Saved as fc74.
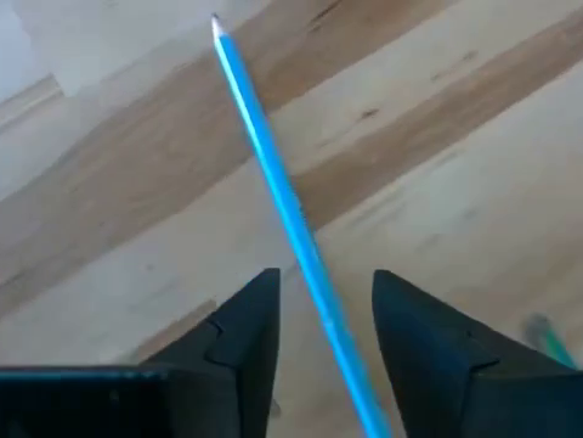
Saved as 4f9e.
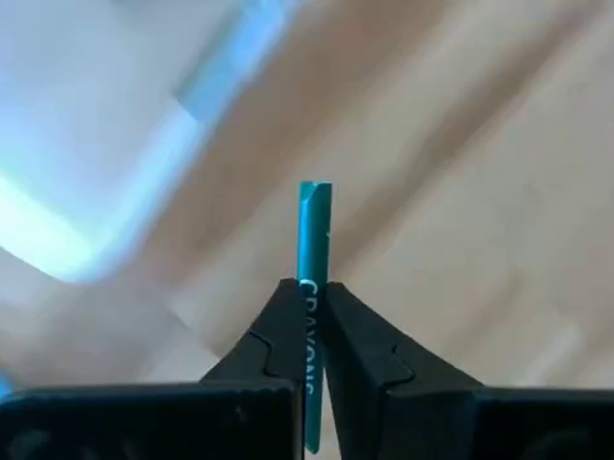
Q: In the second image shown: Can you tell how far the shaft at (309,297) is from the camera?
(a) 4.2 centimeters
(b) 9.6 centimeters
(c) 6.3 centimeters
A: b
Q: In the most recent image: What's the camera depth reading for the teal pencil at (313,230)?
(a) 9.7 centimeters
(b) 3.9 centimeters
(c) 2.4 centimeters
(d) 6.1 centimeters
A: a
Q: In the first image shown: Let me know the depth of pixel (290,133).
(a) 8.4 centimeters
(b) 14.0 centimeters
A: b
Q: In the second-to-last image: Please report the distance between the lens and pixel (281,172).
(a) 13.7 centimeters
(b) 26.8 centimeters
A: a
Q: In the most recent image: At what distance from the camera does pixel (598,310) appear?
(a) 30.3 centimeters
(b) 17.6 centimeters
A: b
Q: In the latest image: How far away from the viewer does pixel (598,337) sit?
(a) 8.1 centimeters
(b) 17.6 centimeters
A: b
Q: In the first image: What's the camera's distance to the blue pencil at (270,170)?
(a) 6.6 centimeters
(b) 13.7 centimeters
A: b
